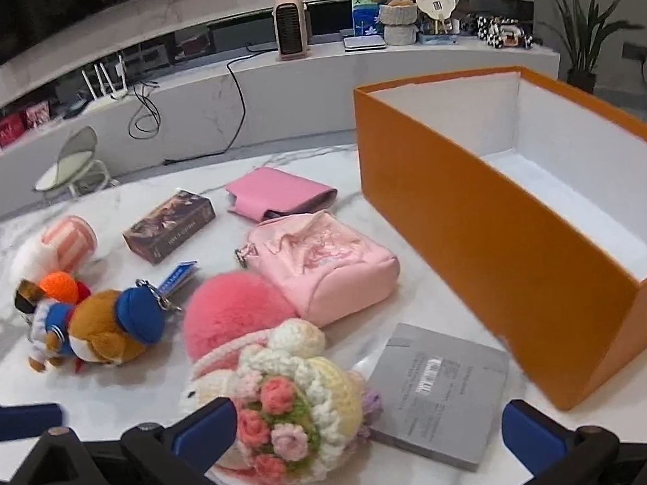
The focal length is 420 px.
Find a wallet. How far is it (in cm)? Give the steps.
Position in the image: (269, 192)
Edges: (230, 200), (319, 183)
Apparent size = sqrt((319 - 230)^2 + (200 - 183)^2) = 91 px
True size ≈ 9.2 cm
Distance from the camera = focal length * true size / apparent size = 420 * 9.2 / 91 = 42.5 cm
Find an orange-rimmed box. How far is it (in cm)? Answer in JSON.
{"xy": [505, 212], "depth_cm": 22.6}
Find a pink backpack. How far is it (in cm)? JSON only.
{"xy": [327, 270], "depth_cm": 26.8}
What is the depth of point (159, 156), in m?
1.400
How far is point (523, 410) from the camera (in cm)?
11.6
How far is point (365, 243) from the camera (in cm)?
30.9
